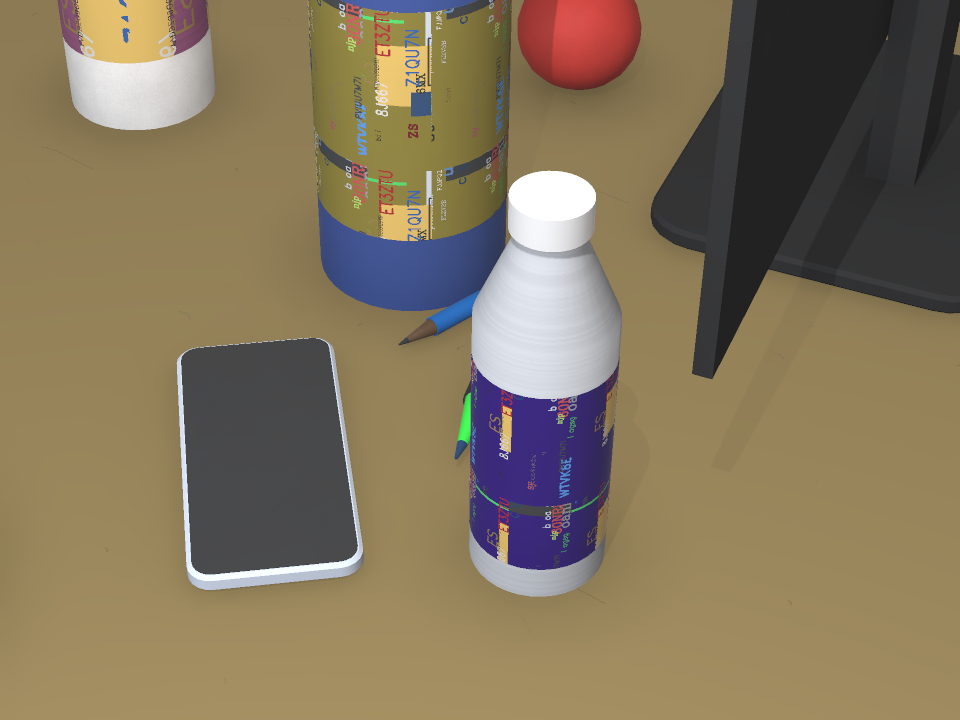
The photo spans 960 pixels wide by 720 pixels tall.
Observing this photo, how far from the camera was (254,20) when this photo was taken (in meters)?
1.077

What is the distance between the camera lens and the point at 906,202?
3.049 feet

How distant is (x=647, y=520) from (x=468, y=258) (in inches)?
6.43

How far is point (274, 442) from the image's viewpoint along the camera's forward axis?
0.793 m

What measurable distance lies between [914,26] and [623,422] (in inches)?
9.48

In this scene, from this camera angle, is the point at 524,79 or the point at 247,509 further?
the point at 524,79

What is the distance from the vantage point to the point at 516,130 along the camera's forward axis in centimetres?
99.3

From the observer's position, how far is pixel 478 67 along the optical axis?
2.643 feet

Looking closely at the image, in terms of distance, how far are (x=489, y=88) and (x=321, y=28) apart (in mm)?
76

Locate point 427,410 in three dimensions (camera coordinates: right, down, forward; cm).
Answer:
(-2.3, 2.2, 82.2)

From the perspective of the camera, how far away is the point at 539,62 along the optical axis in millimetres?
999

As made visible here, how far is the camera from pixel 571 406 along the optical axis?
678 mm

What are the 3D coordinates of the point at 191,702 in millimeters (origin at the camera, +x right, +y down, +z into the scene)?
(-106, 125, 697)

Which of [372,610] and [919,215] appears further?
[919,215]

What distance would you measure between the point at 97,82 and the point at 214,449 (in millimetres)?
271

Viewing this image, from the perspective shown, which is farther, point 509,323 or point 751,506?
point 751,506

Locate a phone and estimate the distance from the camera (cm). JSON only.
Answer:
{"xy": [265, 465], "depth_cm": 78.2}

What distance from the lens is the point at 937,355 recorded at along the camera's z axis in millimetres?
855
